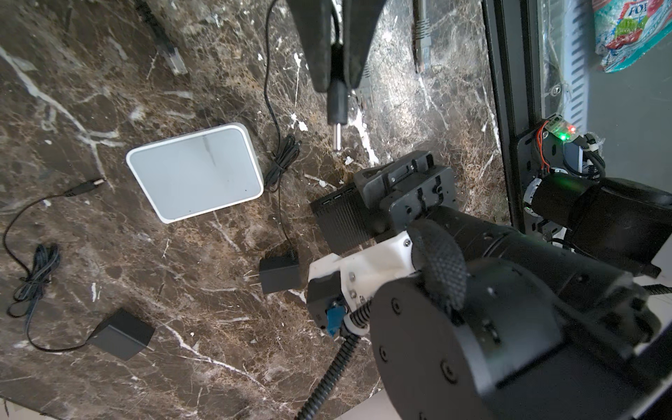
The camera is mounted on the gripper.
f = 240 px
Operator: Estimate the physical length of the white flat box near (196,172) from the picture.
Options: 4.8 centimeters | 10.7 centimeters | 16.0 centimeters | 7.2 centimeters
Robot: 10.7 centimeters
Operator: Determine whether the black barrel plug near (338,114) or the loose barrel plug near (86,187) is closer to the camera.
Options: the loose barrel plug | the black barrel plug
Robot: the black barrel plug
